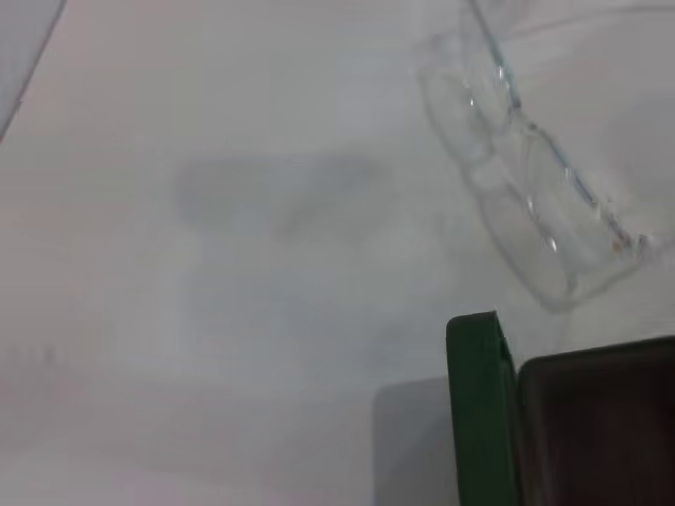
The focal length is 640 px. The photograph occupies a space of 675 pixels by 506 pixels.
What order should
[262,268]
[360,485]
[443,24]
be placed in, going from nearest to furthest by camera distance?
[360,485], [262,268], [443,24]

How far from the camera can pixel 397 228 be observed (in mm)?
297

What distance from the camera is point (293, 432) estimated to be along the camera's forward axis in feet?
0.862

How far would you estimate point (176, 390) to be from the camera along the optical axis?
0.901ft

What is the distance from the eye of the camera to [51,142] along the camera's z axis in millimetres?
335

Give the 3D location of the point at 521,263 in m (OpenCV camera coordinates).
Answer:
(0.084, 0.003, 0.283)

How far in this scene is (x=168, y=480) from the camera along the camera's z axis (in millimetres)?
259

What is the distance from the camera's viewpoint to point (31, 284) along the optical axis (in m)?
0.302

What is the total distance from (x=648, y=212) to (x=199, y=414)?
214 millimetres

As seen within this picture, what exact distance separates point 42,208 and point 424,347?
198 millimetres

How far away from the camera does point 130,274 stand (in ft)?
0.984

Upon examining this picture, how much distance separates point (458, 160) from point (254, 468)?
0.550 feet

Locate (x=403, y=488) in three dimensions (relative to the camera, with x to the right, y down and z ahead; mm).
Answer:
(28, 90, 249)

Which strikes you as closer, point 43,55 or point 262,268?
point 262,268

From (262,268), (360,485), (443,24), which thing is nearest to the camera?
(360,485)

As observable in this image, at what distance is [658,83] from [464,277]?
0.142 meters

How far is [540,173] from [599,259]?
0.161 feet

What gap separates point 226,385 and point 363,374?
0.192 ft

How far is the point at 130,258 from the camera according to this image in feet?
0.995

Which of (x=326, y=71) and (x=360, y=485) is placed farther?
(x=326, y=71)

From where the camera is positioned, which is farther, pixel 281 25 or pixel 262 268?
pixel 281 25

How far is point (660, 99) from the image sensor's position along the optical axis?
12.30 inches

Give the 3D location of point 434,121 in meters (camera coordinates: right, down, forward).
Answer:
(0.052, -0.067, 0.320)
